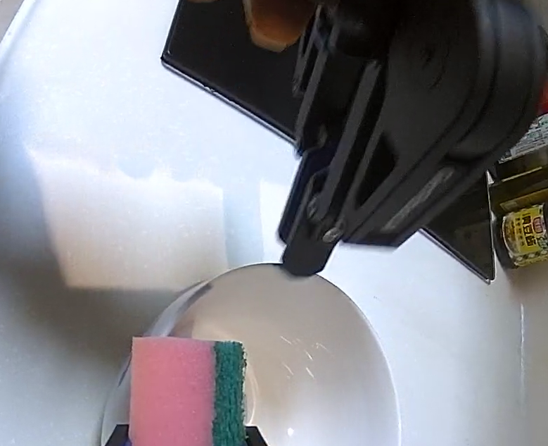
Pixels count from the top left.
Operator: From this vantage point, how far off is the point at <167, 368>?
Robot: 118 mm
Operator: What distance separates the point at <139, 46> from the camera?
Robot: 272 mm
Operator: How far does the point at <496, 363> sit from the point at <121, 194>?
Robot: 339 mm
